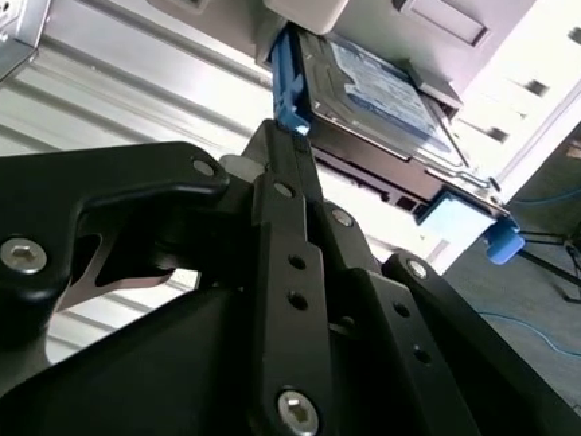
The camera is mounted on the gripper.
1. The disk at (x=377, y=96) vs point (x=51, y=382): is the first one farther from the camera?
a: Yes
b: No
a
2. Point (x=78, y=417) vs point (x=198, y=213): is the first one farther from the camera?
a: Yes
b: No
b
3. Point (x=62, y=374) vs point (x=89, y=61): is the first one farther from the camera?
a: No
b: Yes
a
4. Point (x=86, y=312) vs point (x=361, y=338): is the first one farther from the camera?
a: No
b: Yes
b
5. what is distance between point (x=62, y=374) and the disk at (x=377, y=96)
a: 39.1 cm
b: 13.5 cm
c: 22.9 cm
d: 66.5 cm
c
